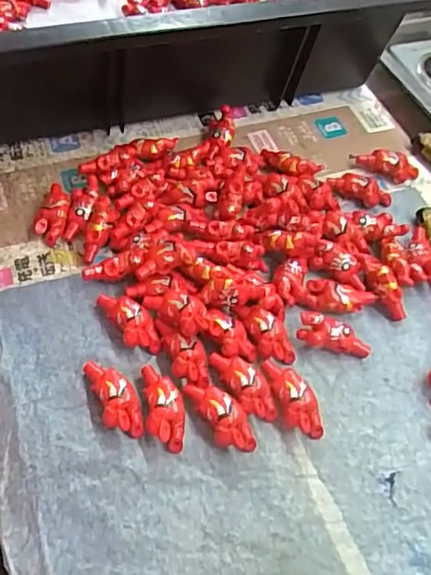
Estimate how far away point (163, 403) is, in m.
0.28
